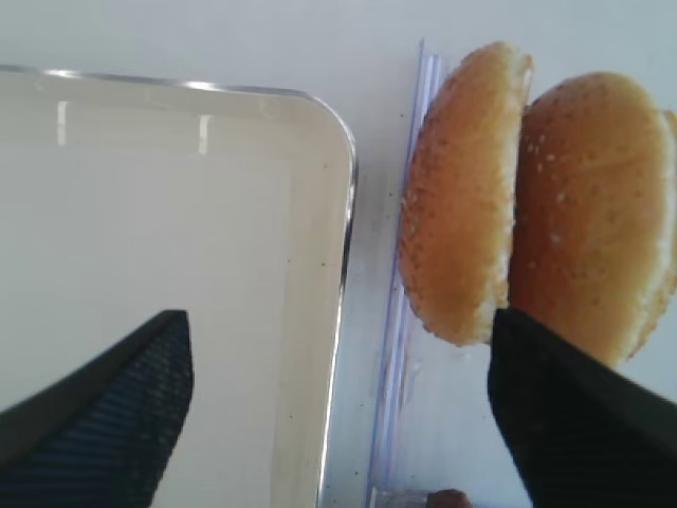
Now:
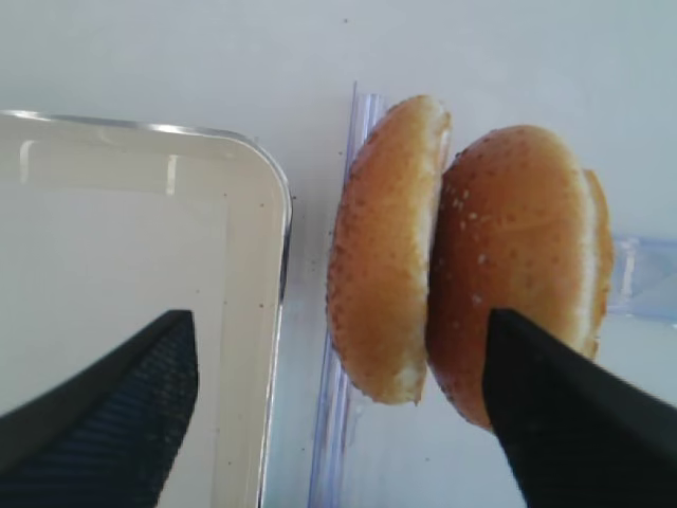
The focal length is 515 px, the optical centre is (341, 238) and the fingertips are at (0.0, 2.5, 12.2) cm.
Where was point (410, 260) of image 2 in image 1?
[497, 192]
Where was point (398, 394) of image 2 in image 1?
[476, 329]
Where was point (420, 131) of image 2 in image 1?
[503, 71]
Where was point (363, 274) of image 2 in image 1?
[446, 210]
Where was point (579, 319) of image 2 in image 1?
[661, 251]
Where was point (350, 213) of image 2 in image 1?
[431, 154]
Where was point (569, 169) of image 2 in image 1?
[650, 108]
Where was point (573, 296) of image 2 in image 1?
[656, 229]
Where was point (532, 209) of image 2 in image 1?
[614, 146]
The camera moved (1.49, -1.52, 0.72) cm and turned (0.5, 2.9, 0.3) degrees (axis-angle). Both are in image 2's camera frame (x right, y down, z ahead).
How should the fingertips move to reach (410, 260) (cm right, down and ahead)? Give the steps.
In image 1: (497, 192)
Lens distortion: small
Corrected for the turn = (497, 192) rotated by (-0.5, -2.9, -0.3) degrees = (469, 196)
Disparity in y = 196 - 260 = -64 px
Pixels from centre = 196 - 238 = -42 px
Depth = (focal length × move down - pixels from centre × move ahead) / disparity = (515 × (-1.52) - (-42) × 0.72) / (-64) = (-782.8 - (-30.24)) / (-64) = -752.56 / (-64) = 11.8 cm
Right of the camera = (x - centre x) × depth / focal length = (410 - 341) × 11.8 / 515 = 1.6 cm
Down from the camera = (y - centre y) × depth / focal length = (260 - 238) × 11.8 / 515 = 0.5 cm
Offset = (right, down, depth) - fingertips = (1.6, 0.5, 11.8) - (0.0, 2.5, 12.2) = (1.6, -2.0, -0.4) cm
Between the fingers? no
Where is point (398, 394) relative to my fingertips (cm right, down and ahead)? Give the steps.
In image 1: (476, 329)
Lens distortion: small
Corrected for the turn = (476, 329) rotated by (-0.5, -2.9, -0.3) degrees = (449, 332)
Disparity in y = 332 - 394 = -62 px
Pixels from centre = 332 - 238 = 94 px
Depth = (focal length × move down - pixels from centre × move ahead) / disparity = (515 × (-1.52) - 94 × 0.72) / (-62) = (-782.8 - 67.68) / (-62) = -850.48 / (-62) = 13.7 cm
Right of the camera = (x - centre x) × depth / focal length = (398 - 341) × 13.7 / 515 = 1.5 cm
Down from the camera = (y - centre y) × depth / focal length = (394 - 238) × 13.7 / 515 = 4.1 cm
Offset = (right, down, depth) - fingertips = (1.5, 4.1, 13.7) - (0.0, 2.5, 12.2) = (1.5, 1.6, 1.5) cm
Between the fingers? no
